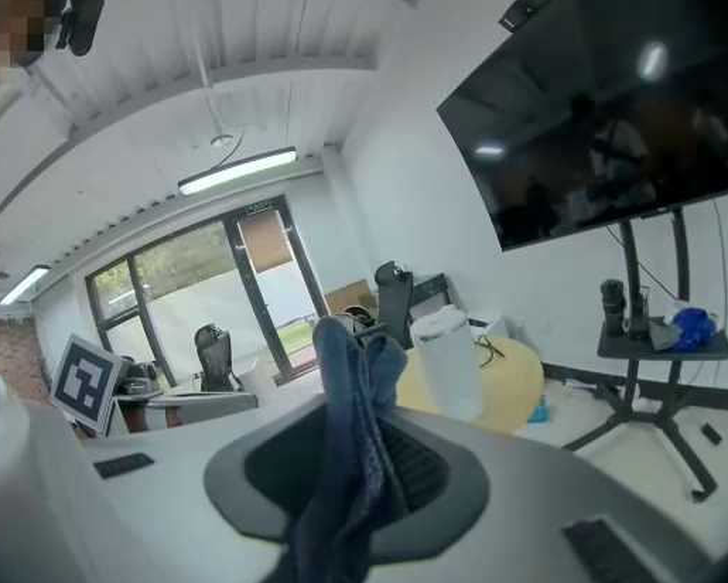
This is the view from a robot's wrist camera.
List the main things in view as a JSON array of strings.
["wall-mounted-style screen on a stand", "office chairs", "white cylindrical container", "round yellowish table", "dark blue-grey cloth", "black and white marker board", "glass door", "windows", "ceiling lights", "blue plastic bag"]

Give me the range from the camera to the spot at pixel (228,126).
I'd say 1.50 m.

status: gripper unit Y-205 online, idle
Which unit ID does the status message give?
Y-205

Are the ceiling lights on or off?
They're on.

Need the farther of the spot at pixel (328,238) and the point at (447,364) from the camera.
The spot at pixel (328,238), I'd say.

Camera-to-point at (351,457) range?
0.08 m or so.

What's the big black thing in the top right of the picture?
It's a large flat screen on a stand.

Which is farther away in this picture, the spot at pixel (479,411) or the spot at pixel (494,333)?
The spot at pixel (494,333) lies farther out.

